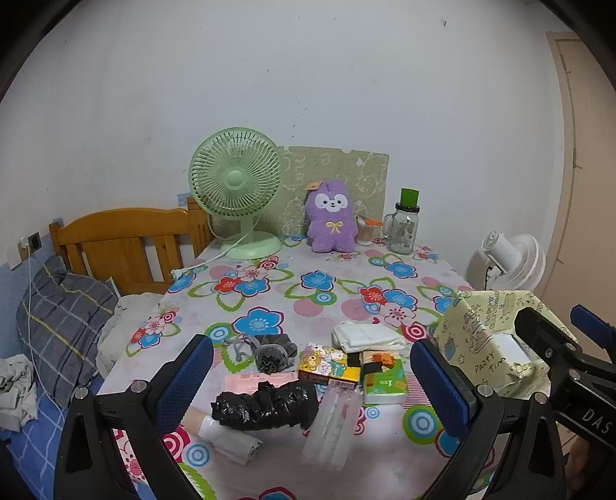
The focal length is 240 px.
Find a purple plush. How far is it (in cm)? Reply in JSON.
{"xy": [331, 219], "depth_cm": 62.1}
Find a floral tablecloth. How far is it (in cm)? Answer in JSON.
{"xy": [270, 292], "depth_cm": 45.5}
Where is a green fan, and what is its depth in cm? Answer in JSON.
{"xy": [235, 181], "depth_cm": 45.7}
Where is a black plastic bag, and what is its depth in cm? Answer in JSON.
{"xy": [266, 404], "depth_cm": 21.1}
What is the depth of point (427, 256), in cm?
65.0
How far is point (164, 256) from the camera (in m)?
0.731
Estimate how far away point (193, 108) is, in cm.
54.9
